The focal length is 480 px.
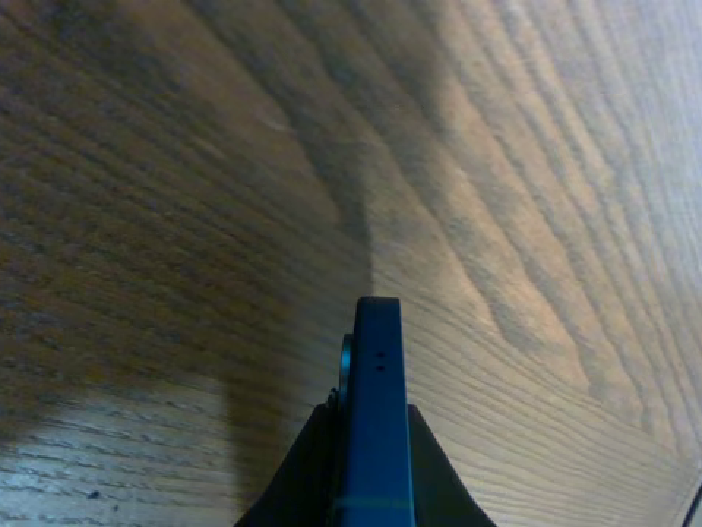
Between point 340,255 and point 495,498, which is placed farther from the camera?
point 495,498

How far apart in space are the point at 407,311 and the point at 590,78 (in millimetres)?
92

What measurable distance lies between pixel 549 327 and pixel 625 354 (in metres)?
0.078

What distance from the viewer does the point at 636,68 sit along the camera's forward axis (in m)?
0.154

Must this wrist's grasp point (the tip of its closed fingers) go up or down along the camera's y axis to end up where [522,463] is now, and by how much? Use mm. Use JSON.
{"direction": "down", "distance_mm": 48}

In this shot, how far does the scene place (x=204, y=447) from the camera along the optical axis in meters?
0.102

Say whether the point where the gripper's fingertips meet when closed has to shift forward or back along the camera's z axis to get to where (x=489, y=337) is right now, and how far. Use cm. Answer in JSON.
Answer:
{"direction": "forward", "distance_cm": 5.5}

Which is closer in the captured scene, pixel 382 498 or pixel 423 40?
pixel 382 498

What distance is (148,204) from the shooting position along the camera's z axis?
3.23 inches

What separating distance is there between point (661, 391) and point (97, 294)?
11.68 inches

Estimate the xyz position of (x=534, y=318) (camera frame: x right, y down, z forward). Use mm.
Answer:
(64, 19, 163)

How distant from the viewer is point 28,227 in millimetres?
73

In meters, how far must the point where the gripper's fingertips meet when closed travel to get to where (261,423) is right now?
0.027

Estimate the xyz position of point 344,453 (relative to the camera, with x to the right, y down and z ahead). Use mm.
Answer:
(-1, 27, 67)

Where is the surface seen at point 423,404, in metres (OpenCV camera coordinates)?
(0.022, 0.042, 0.141)

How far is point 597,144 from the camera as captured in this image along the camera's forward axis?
0.154 metres

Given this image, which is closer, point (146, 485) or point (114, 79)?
point (114, 79)

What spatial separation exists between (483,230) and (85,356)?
0.101 meters

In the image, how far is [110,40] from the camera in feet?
0.237

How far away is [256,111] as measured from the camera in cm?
8.8

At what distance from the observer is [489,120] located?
0.122 meters

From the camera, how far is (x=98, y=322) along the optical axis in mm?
83

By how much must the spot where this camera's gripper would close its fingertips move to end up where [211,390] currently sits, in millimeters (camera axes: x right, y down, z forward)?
(-32, -8, 4)

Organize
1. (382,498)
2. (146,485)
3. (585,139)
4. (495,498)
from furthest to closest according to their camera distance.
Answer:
(495,498) > (585,139) > (146,485) > (382,498)

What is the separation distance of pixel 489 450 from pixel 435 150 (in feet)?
0.380

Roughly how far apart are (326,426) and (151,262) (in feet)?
0.138

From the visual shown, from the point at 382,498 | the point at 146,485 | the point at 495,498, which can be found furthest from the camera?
the point at 495,498
